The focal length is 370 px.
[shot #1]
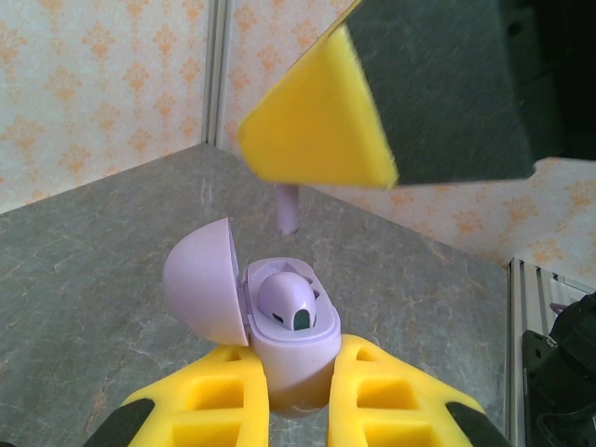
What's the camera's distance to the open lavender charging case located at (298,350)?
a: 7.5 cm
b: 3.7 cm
a
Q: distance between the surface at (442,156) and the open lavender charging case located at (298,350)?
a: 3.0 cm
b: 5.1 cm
b
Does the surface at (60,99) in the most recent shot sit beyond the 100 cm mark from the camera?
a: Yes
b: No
b
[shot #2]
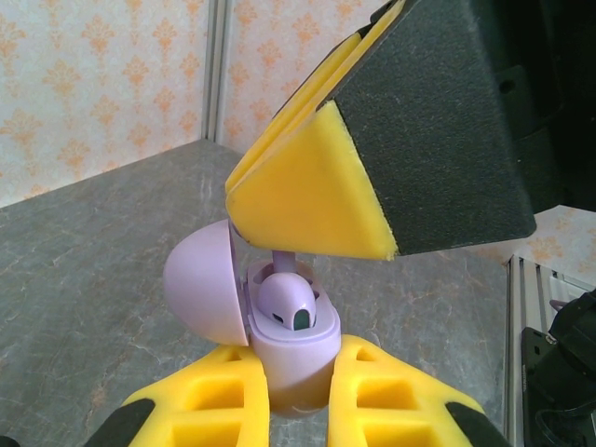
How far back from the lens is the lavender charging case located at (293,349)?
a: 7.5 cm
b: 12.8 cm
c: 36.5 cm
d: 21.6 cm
a
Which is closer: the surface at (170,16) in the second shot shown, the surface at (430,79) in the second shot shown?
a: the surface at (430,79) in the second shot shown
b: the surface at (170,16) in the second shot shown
a
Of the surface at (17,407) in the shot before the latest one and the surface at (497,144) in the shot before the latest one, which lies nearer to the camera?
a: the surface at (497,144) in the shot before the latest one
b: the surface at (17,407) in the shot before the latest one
a
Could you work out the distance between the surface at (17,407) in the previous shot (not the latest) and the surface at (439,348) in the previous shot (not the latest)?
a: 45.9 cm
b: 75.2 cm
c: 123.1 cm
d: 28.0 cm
a
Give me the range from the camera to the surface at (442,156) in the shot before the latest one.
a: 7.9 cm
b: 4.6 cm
a
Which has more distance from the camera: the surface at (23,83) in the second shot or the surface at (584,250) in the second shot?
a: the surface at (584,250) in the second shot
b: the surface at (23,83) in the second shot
a
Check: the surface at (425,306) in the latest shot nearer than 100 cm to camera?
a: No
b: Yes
b
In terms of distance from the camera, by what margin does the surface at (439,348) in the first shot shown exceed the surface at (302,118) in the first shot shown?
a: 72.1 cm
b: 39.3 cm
b
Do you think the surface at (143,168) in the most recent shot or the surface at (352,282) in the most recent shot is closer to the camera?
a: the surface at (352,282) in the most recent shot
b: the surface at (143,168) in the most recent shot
a
